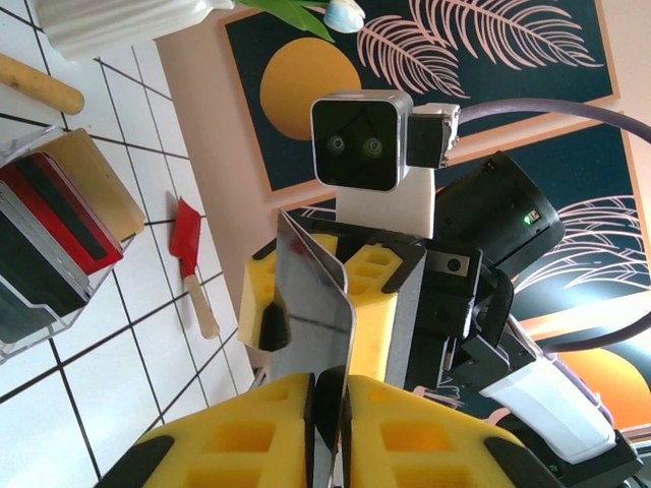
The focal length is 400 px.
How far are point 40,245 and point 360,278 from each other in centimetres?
21.2

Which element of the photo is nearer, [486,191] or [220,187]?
[486,191]

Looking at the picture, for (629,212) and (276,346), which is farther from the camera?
(629,212)

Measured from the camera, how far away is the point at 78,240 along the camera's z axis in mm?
283

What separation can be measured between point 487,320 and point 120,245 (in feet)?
0.899

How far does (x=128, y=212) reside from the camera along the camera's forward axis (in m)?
0.312

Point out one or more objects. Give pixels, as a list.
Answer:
- clear tray (31, 306)

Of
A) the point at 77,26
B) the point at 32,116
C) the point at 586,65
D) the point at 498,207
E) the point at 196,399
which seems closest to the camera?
the point at 498,207

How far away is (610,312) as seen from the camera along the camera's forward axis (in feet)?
2.379

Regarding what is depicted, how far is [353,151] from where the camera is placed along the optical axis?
18.6 centimetres

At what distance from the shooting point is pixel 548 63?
686 millimetres

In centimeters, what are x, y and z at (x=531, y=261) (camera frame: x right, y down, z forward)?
(13.9, 1.0, 26.8)

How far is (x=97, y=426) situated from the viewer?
1.074 ft

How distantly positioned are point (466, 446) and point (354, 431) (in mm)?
18

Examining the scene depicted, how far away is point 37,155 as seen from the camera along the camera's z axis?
0.822ft

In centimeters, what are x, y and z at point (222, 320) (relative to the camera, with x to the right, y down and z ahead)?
(-16.2, 11.9, 64.2)

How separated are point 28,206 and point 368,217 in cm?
21.9

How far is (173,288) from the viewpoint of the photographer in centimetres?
51.2
